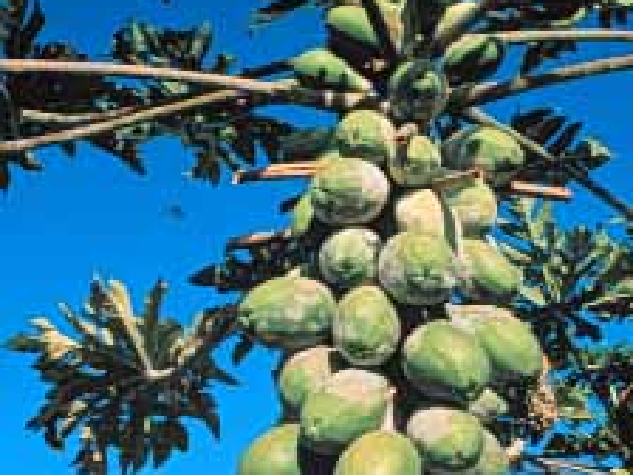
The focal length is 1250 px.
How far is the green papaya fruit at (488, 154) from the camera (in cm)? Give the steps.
Edges: (446, 139), (523, 165)
Actual span ~ 27.7 cm
Apparent span = sqrt((523 - 446)**2 + (165 - 139)**2) = 81 px
Distance = focal length * actual span / apparent span = 1250 * 27.7 / 81 = 427.5 cm
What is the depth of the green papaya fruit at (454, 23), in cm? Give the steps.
Edges: (472, 0), (440, 45)
Actual span ~ 19.5 cm
Apparent span = sqrt((472 - 440)**2 + (45 - 0)**2) = 55 px
Distance = focal length * actual span / apparent span = 1250 * 19.5 / 55 = 443.2 cm
